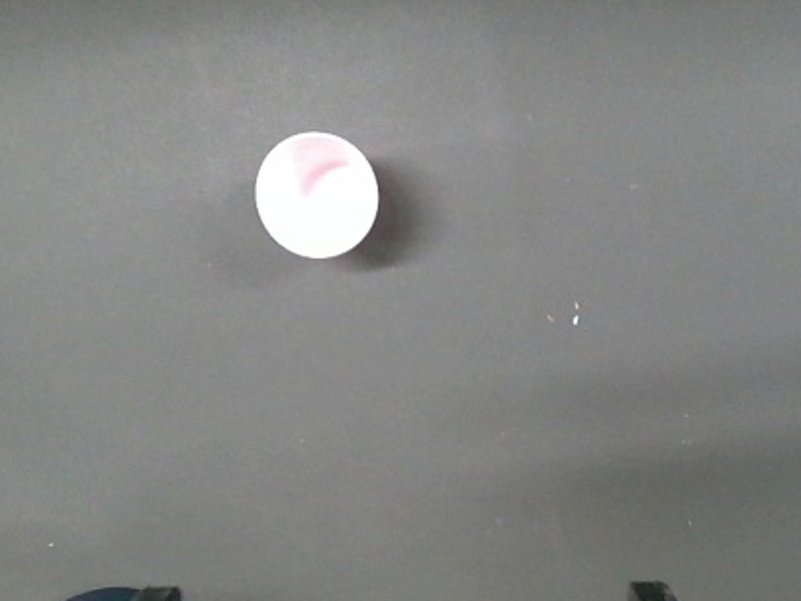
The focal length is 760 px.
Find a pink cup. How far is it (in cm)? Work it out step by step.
Position in the image: (316, 194)
Endpoints: (317, 132), (317, 259)
Apparent span = 259 - 132 = 127 px
Real span: about 8.0 cm
Depth = focal length * real span / apparent span = 760 * 8.0 / 127 = 47.9 cm
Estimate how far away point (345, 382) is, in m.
0.576
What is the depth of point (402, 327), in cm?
56.9
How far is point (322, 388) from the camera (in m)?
0.577
